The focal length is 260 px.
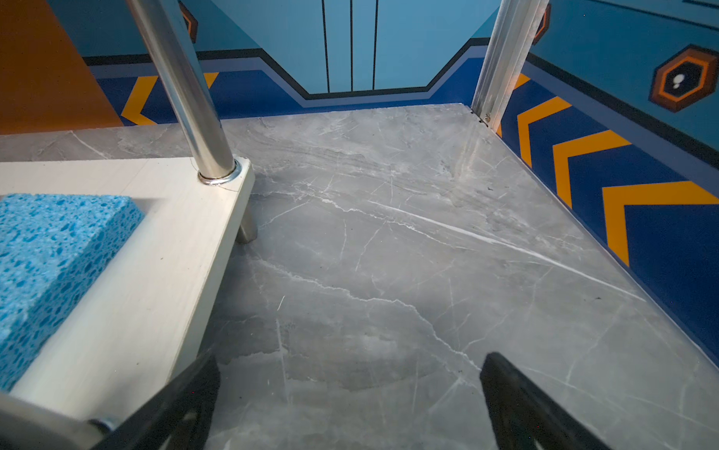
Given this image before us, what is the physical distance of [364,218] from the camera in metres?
0.257

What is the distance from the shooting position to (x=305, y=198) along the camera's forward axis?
275mm

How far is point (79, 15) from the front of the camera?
0.302 metres

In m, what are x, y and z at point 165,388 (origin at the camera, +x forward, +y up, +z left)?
(0.075, -0.044, 0.056)

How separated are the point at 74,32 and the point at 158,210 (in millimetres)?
344

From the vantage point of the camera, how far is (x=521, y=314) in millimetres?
198

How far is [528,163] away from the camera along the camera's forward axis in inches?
15.60

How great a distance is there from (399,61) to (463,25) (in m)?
0.100

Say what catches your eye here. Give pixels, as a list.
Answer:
- blue sponge [39,249]

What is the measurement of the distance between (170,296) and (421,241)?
0.616ft

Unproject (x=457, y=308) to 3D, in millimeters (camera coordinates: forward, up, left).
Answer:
(199, -59, -73)

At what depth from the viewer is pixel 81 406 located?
0.329 ft

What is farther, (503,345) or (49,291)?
(503,345)

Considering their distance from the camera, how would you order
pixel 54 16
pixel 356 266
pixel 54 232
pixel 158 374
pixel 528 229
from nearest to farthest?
pixel 158 374 < pixel 54 232 < pixel 356 266 < pixel 528 229 < pixel 54 16

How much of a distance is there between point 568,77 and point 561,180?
118mm

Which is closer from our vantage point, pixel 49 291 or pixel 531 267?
pixel 49 291

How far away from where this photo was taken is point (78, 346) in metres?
0.114

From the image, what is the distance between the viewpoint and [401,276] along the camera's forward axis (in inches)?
8.53
